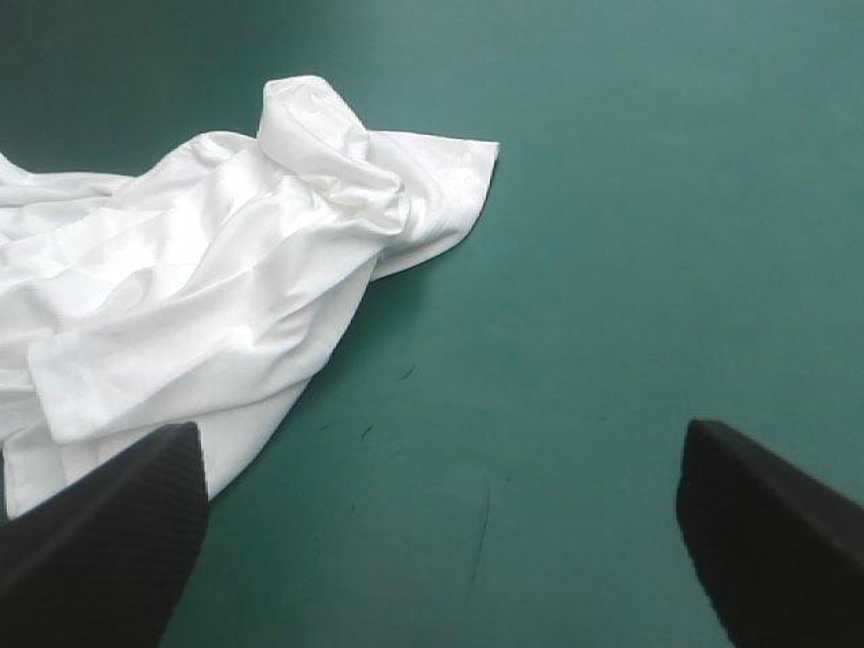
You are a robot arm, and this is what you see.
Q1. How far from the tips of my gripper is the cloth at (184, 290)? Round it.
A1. About 21cm.

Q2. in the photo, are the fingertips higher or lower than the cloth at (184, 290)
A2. Lower.

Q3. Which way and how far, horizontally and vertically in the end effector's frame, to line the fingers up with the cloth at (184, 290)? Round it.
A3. 11cm left, then 3cm down.

